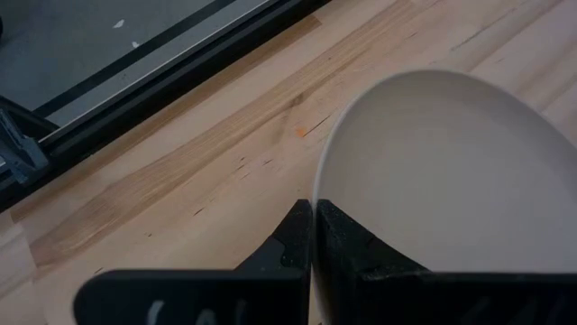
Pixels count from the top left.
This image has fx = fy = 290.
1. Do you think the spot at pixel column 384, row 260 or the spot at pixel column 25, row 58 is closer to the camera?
The spot at pixel column 384, row 260.
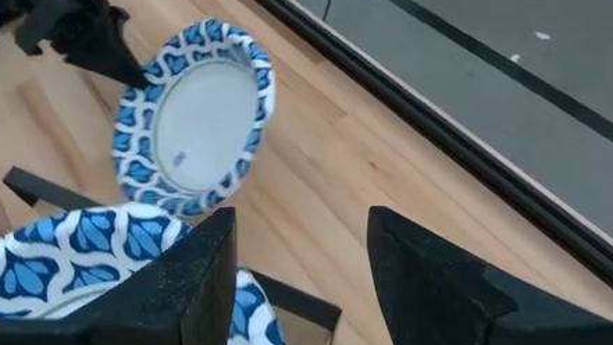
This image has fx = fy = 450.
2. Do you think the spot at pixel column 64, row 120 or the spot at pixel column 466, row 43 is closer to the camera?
The spot at pixel column 64, row 120.
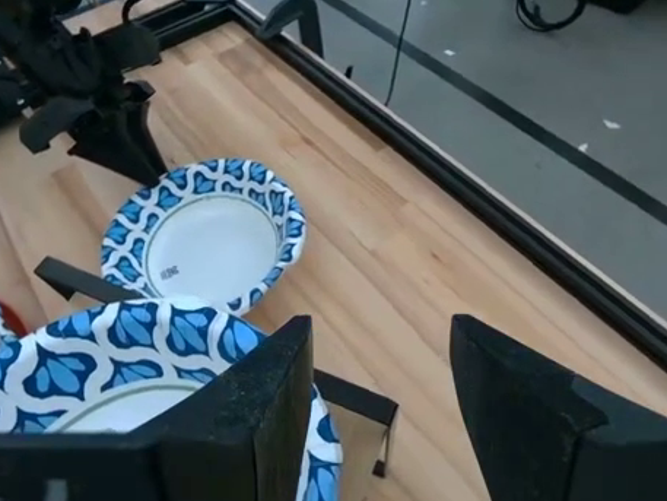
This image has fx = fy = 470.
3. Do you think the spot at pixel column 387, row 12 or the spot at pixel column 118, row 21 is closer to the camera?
The spot at pixel column 118, row 21.
